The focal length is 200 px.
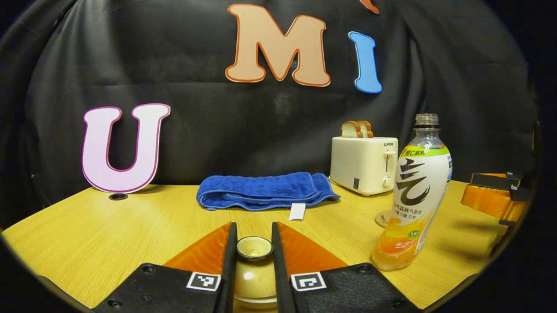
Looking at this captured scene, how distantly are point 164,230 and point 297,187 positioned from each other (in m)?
0.347

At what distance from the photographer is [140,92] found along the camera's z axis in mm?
451

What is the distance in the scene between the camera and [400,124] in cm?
65.6

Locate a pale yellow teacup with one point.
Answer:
(254, 288)

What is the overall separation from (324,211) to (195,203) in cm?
29.6

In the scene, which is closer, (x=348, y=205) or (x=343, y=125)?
(x=348, y=205)

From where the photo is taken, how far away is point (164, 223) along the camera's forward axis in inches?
11.40

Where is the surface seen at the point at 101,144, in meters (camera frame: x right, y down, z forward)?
(-0.506, -0.024, 0.380)

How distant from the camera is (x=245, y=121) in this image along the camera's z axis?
56.3 centimetres

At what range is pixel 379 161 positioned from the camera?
1.487ft

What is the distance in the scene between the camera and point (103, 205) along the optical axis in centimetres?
28.9

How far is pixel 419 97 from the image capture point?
2.132ft

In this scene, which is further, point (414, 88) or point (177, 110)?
point (414, 88)

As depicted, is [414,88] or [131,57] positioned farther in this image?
[414,88]

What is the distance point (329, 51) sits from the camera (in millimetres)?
566

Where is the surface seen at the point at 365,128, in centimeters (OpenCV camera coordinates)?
(27.0, -9.0, 54.7)

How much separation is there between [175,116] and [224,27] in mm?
364

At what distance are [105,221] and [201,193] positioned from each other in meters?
0.244

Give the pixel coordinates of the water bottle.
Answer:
(415, 197)
